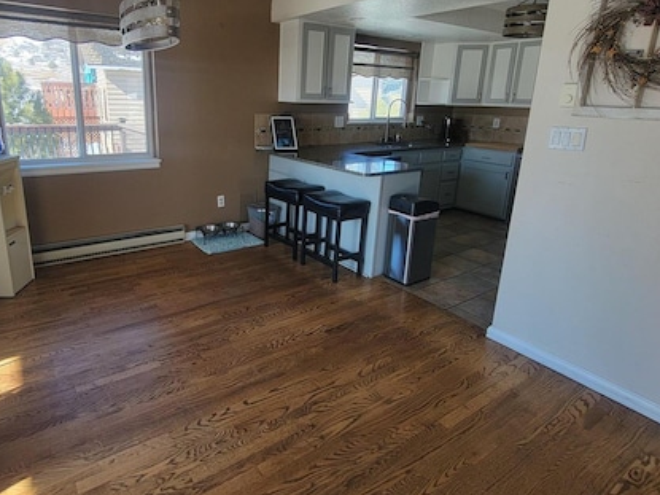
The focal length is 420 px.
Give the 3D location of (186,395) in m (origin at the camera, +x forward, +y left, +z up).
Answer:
(2.05, 0.71, -0.70)

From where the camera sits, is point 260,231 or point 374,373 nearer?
point 374,373

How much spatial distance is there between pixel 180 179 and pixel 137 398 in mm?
2309

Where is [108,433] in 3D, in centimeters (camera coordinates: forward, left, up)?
(179, 96, -79)

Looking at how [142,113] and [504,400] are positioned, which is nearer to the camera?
[504,400]

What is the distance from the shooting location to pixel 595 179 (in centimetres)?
216

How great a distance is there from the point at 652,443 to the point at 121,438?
2.29 meters

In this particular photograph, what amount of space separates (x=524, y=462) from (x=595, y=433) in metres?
0.44

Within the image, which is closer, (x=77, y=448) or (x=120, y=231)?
(x=77, y=448)

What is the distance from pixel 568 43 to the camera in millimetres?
2066

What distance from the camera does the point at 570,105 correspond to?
213 centimetres

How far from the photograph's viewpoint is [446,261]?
3.90 metres

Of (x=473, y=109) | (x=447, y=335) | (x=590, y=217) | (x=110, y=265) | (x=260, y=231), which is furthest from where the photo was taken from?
(x=473, y=109)

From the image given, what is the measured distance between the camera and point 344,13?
3.45 metres

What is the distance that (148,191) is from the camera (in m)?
3.63

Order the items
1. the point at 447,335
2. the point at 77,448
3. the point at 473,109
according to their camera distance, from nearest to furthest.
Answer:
the point at 77,448
the point at 447,335
the point at 473,109

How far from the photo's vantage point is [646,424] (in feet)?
7.33

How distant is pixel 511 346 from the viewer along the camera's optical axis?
2.69 m

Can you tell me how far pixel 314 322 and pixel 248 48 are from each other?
2689 mm

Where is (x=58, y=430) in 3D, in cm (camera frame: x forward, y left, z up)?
(177, 118, -78)

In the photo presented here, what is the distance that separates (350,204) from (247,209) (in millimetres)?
1515

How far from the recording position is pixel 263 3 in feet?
12.3

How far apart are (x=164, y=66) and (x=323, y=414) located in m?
3.01
